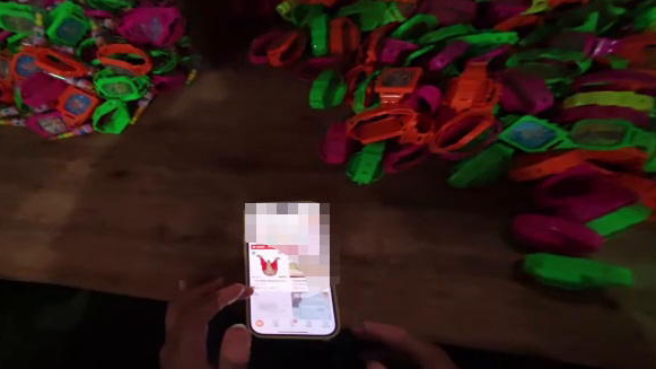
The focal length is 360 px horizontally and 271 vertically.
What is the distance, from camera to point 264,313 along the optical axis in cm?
28.7

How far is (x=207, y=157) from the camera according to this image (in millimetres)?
367

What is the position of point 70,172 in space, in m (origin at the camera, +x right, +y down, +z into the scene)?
(-0.285, -0.019, 0.338)

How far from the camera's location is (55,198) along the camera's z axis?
319 mm

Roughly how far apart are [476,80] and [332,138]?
134 mm

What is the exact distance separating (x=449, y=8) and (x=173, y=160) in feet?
1.30

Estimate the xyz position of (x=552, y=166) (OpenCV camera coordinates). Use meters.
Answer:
(0.178, -0.019, 0.364)

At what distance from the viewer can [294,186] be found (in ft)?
1.19

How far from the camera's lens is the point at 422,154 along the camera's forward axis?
37.9cm

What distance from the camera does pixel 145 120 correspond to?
1.253ft

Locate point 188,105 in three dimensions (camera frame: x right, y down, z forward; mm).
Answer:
(-165, -127, 400)

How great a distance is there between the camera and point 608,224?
350mm

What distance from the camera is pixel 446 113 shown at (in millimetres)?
386

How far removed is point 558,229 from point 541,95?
0.15 m

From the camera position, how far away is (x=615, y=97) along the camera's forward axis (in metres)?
0.37

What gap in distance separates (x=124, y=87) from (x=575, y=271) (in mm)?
445

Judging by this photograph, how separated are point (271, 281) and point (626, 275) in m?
0.26

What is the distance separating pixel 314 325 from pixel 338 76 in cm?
32.8
